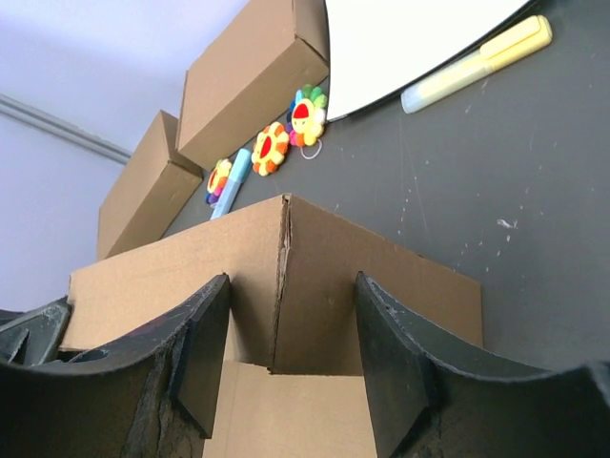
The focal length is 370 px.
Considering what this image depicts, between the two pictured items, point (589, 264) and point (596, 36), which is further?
point (596, 36)

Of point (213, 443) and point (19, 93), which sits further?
point (19, 93)

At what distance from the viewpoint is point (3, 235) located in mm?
717

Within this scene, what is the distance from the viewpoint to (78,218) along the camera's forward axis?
2.692 feet

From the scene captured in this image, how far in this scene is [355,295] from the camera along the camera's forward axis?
14.9 centimetres

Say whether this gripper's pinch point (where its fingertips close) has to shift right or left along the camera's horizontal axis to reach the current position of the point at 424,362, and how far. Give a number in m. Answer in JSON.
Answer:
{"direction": "right", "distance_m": 0.027}

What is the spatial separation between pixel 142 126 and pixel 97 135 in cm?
12.9

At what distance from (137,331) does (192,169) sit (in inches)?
21.42

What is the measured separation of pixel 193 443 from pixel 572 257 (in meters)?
0.230

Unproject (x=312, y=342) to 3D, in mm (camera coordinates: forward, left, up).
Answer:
(131, -3, -38)

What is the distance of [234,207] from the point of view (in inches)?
20.06

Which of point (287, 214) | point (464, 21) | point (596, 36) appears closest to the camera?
point (287, 214)

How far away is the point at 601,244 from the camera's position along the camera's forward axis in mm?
212

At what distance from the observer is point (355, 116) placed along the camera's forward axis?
1.288ft

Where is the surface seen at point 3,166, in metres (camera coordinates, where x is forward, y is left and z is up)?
(0.744, 0.608, 0.132)

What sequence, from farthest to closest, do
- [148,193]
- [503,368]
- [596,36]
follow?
[148,193] > [596,36] > [503,368]

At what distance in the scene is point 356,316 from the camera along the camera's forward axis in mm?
146

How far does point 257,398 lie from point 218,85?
0.409 metres

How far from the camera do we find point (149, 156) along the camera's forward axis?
0.652 meters

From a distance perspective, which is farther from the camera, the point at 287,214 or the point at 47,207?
the point at 47,207

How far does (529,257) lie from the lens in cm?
23.6

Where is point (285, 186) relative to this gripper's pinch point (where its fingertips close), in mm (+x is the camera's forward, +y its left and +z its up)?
(294, 19, 74)

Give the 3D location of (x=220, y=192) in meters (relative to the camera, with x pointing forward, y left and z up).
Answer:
(0.522, 0.118, 0.056)

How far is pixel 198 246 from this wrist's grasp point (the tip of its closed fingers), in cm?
4.9

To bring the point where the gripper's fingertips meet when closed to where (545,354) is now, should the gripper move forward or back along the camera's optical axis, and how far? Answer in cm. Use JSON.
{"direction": "forward", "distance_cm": 6.5}

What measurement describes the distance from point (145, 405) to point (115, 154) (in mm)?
979

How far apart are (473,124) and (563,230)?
11.0 cm
